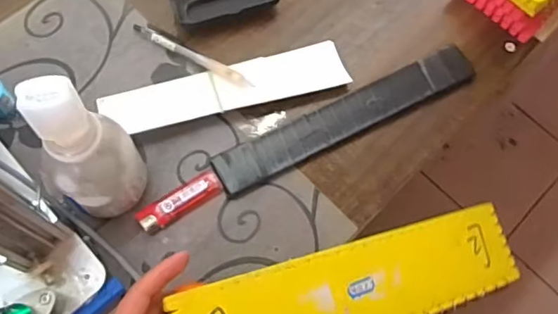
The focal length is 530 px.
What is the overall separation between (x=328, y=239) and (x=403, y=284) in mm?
79

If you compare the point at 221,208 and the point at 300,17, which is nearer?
the point at 221,208

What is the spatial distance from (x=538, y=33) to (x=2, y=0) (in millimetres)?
576

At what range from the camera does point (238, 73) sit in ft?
1.72

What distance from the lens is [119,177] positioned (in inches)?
16.30

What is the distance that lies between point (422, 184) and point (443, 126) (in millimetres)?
738

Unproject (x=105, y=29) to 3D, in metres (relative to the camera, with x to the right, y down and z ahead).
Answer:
(-0.181, -0.133, 0.549)

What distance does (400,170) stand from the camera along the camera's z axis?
0.51 meters

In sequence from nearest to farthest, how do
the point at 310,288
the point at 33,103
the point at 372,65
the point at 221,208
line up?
the point at 33,103
the point at 310,288
the point at 221,208
the point at 372,65

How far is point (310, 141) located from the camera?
0.50m

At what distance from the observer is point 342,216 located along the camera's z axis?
1.607 ft

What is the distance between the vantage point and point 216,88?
0.51 m

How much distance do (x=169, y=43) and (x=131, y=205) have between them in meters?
0.17

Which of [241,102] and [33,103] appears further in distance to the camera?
[241,102]

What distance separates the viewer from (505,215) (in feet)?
3.97

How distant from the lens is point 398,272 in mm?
477

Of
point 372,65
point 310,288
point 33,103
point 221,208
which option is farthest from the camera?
point 372,65

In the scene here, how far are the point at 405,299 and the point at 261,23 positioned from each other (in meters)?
0.31

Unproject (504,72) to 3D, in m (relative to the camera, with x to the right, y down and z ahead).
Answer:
(0.235, -0.088, 0.547)

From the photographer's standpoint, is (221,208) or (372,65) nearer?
(221,208)

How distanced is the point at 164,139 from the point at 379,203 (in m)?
0.21

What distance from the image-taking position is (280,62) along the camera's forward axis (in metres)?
0.54

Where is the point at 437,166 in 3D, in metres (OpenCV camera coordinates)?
(0.370, 0.022, 1.229)
